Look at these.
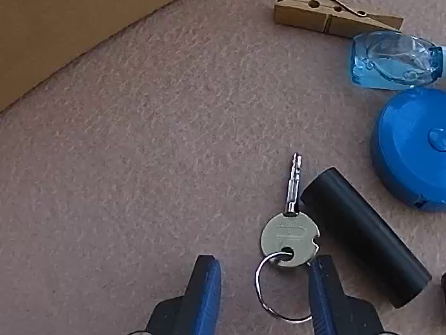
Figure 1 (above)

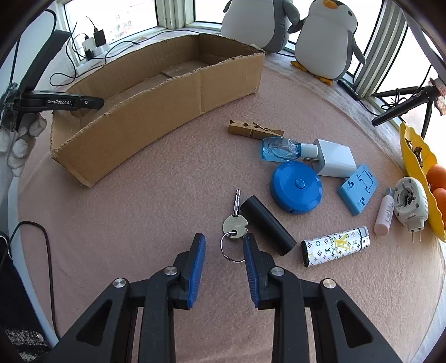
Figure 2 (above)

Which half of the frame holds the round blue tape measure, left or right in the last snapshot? right
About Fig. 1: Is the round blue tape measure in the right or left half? right
